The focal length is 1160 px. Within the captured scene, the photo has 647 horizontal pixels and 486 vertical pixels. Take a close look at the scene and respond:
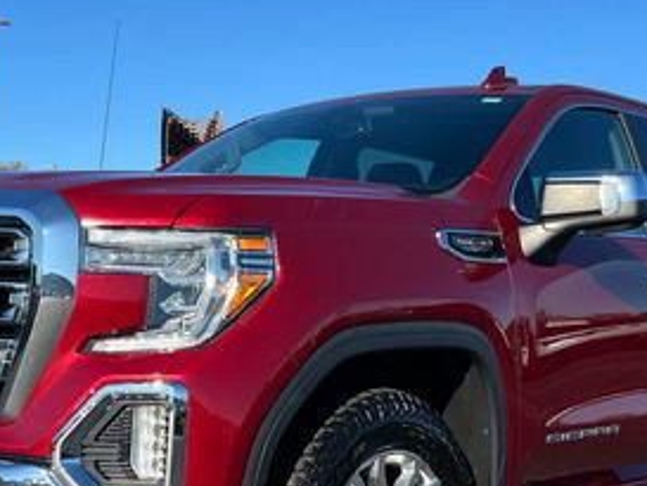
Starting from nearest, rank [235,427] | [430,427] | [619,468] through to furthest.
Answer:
1. [235,427]
2. [430,427]
3. [619,468]

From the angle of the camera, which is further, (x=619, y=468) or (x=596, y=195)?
(x=619, y=468)

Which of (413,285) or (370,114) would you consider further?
(370,114)

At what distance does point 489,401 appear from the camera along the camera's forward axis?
3.58 m

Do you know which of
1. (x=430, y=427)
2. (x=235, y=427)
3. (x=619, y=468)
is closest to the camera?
(x=235, y=427)

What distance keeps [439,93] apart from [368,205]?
1519 mm

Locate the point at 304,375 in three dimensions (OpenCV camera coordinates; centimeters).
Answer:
(-5, 34, 297)

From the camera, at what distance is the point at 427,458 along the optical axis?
3.36 m

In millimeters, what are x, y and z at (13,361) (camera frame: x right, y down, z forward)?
(-784, 299, 2906)

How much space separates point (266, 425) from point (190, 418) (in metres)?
0.21

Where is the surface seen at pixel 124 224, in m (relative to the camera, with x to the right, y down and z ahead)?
(-0.50, -0.05, 2.90)

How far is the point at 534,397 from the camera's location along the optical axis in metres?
3.73

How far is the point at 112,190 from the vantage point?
2973mm

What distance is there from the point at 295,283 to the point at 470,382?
894mm

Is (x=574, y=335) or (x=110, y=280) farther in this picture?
(x=574, y=335)

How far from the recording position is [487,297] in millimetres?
3550

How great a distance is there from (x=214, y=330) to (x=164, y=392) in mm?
196

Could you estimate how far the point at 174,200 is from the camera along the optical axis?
116 inches

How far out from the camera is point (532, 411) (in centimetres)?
373

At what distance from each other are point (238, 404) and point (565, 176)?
1442 mm

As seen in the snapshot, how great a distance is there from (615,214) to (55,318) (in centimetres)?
171

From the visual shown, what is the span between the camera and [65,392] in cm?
282

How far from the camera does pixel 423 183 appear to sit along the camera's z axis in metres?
3.99
